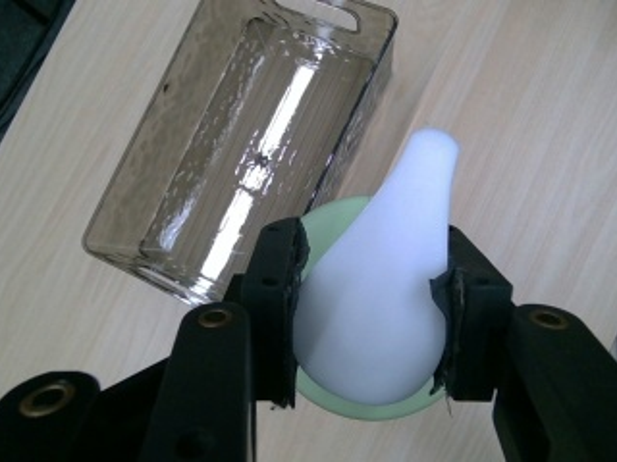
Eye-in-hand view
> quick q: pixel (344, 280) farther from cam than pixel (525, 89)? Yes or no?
no
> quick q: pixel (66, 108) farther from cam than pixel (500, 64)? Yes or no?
yes
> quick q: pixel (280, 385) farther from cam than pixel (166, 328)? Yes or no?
no
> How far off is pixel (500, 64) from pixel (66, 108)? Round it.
about 42 cm
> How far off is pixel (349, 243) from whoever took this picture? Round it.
about 9 cm
